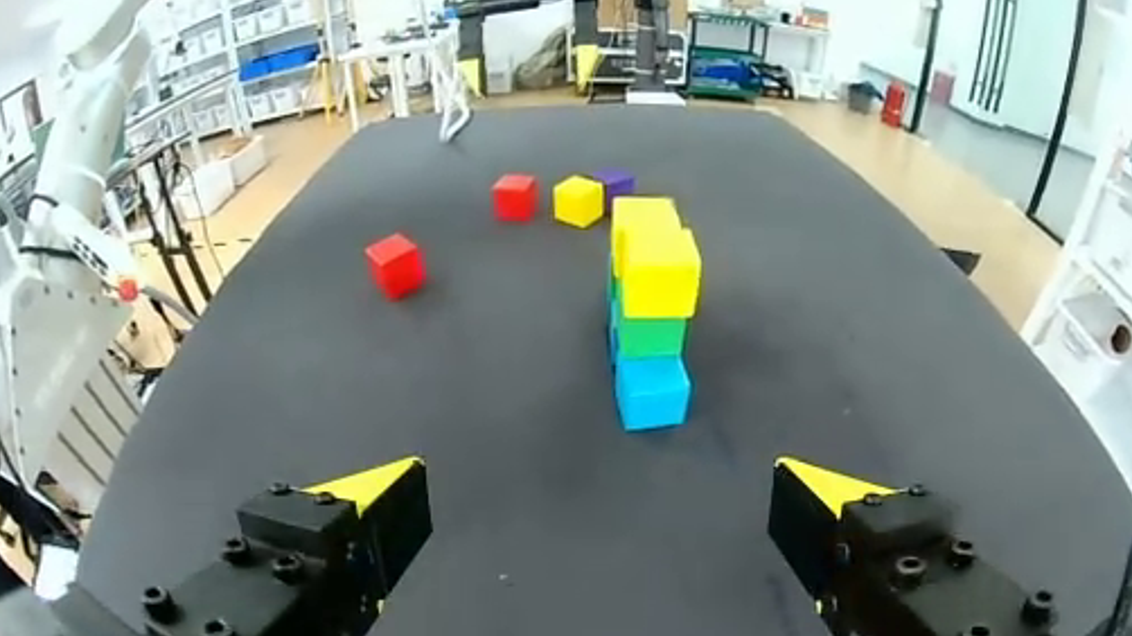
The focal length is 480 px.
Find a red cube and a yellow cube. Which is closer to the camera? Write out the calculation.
Red cube: pixel (393, 260), depth ~ 29.8 cm
Yellow cube: pixel (664, 260), depth ~ 19.4 cm
Comparison: 19.4 < 29.8
Closer: yellow cube
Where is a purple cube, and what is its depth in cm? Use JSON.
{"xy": [614, 181], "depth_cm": 39.7}
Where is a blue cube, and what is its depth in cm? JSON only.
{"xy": [655, 389], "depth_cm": 21.8}
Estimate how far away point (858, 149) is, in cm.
312.3
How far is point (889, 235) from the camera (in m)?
0.410
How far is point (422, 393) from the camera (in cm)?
24.5
